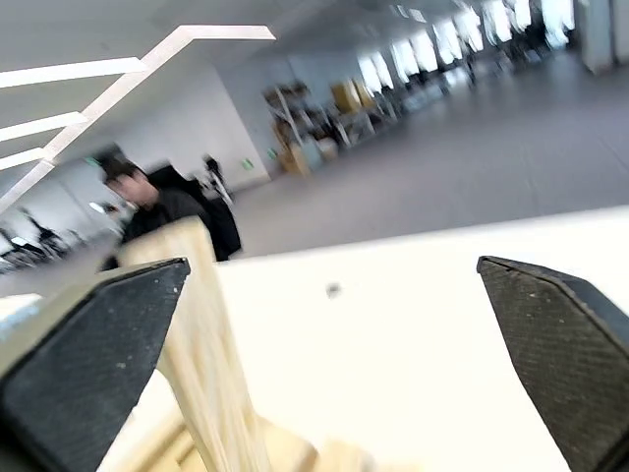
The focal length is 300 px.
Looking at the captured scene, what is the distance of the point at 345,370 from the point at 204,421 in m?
0.218

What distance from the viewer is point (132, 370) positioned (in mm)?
70

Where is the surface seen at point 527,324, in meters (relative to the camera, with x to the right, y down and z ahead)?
(0.049, 0.018, 0.074)

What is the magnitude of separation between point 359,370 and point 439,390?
0.312 ft

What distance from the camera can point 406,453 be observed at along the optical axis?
0.827 ft

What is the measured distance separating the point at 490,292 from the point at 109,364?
9.9 centimetres

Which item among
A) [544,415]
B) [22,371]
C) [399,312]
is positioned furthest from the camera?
[399,312]

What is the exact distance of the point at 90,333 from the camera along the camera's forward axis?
0.059 m

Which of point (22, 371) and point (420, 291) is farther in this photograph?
point (420, 291)

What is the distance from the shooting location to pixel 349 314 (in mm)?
455

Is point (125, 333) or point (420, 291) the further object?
point (420, 291)

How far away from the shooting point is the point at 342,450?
0.273 meters

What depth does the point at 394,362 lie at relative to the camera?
34.3cm

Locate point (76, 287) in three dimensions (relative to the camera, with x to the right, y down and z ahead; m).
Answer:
(-0.056, 0.008, 0.066)

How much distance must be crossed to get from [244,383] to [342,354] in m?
0.205

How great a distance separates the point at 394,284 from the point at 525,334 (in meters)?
0.407

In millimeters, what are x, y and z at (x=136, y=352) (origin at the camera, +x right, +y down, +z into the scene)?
(-46, 25, 72)

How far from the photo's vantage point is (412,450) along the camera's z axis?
0.253 meters

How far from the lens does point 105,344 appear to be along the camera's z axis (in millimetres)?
63

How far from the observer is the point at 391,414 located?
0.288m

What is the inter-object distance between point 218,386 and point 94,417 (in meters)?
0.133

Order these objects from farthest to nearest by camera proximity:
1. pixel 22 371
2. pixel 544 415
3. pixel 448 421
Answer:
1. pixel 448 421
2. pixel 544 415
3. pixel 22 371

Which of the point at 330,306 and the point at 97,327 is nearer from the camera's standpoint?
the point at 97,327
